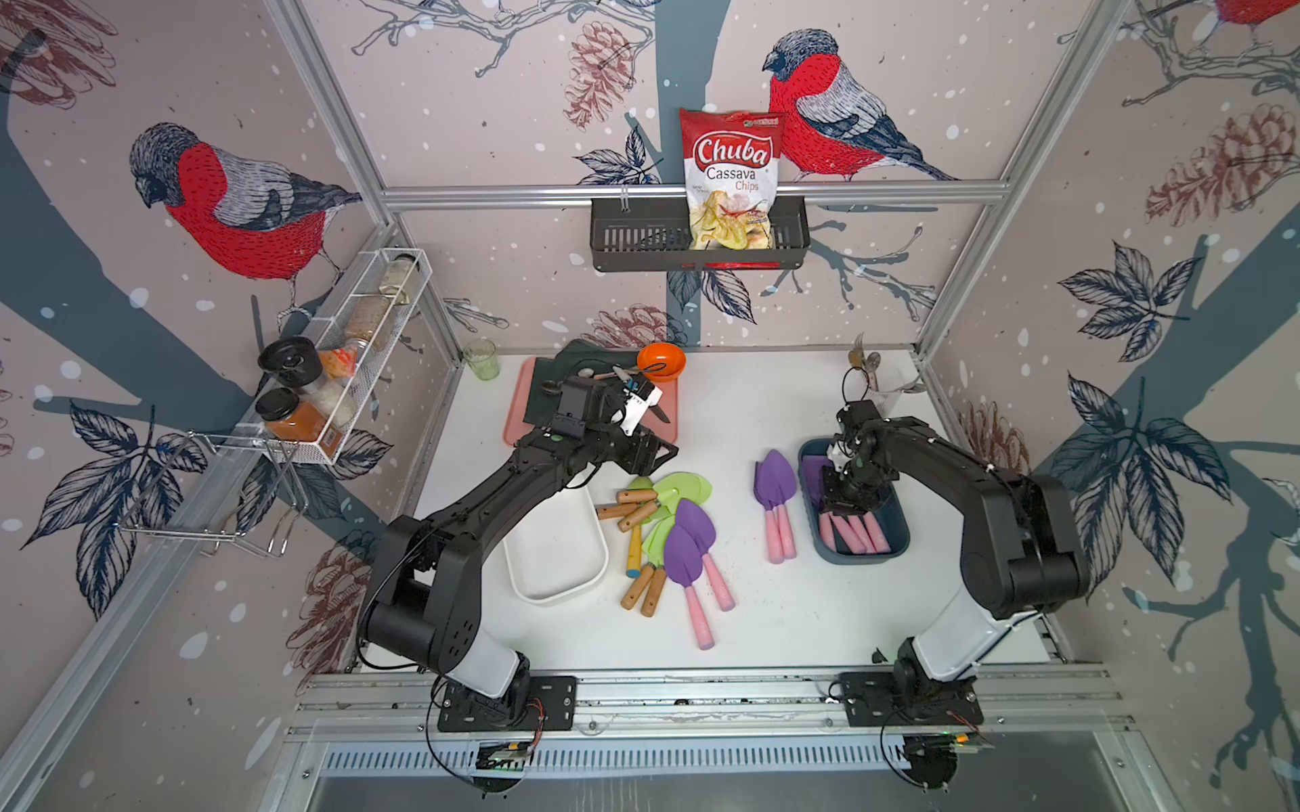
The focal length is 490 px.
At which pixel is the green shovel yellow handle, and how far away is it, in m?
(632, 568), 0.849 m
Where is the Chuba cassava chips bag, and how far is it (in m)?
(730, 160), 0.833 m
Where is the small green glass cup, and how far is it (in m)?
(481, 353), 1.180 m
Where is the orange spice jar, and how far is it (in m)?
(286, 415), 0.602 m
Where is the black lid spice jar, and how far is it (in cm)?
(294, 361), 62.9 cm
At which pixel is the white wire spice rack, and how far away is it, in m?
(315, 423), 0.642 m
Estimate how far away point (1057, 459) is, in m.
0.862
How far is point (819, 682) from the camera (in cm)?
78.6
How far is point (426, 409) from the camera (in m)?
1.156
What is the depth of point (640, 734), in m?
0.728
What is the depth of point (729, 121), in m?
0.837
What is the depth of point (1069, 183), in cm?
82.4
